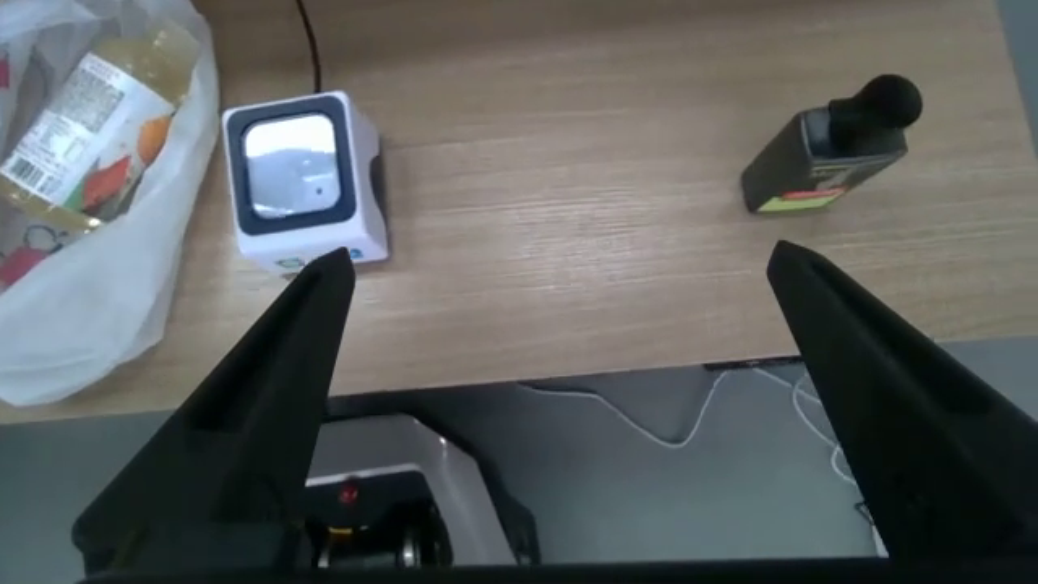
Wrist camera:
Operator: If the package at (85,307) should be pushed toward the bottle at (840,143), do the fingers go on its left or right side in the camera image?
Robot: left
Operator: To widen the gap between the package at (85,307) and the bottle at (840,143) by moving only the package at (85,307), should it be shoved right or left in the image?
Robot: left
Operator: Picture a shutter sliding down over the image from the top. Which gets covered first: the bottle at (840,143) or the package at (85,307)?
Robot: the bottle
